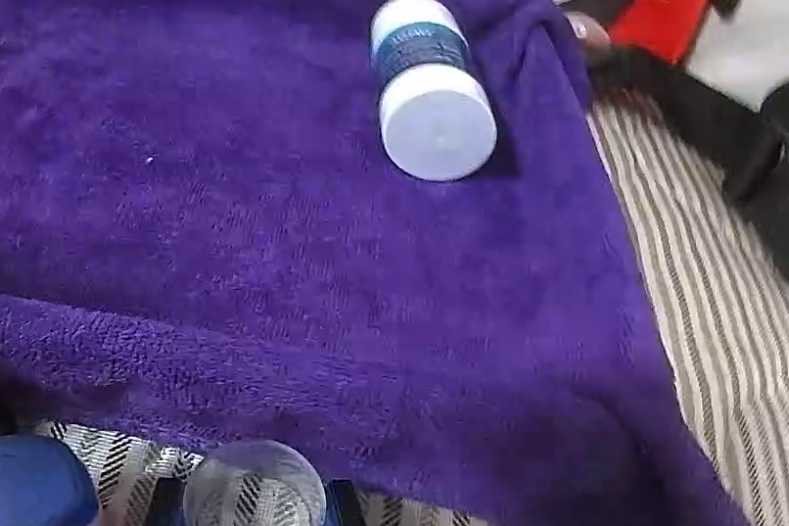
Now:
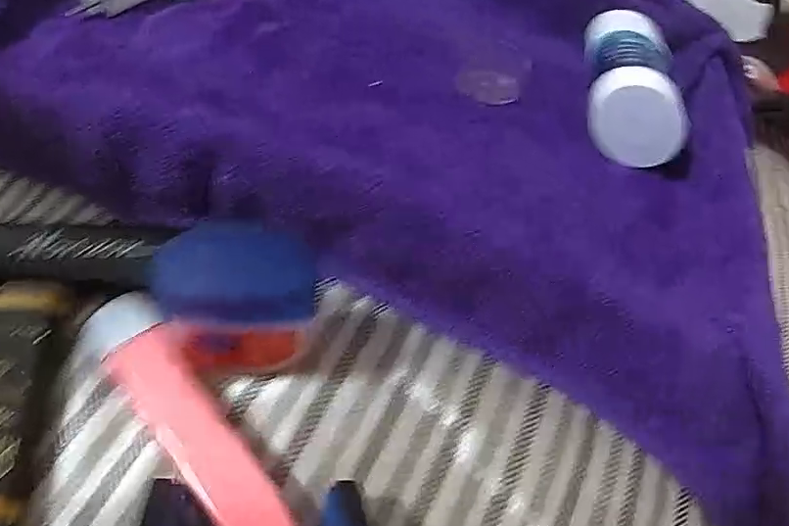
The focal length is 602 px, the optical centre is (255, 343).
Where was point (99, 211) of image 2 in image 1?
out of view
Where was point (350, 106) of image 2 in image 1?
[125, 195]
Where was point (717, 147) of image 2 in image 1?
[554, 134]
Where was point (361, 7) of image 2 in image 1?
[131, 62]
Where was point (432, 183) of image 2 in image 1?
[227, 273]
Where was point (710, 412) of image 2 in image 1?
[598, 493]
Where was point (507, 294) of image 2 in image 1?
[324, 426]
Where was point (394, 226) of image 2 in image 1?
[171, 380]
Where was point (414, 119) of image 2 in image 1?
[198, 194]
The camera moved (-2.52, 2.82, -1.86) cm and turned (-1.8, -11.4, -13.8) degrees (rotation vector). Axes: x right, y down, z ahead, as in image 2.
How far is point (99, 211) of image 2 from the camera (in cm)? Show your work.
In image 1: out of view, so can't triangulate
Depth ≈ 17.6 cm
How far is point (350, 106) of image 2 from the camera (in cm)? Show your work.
In image 1: (125, 195)
Lens distortion: too large to triangulate
Depth ≈ 19.7 cm
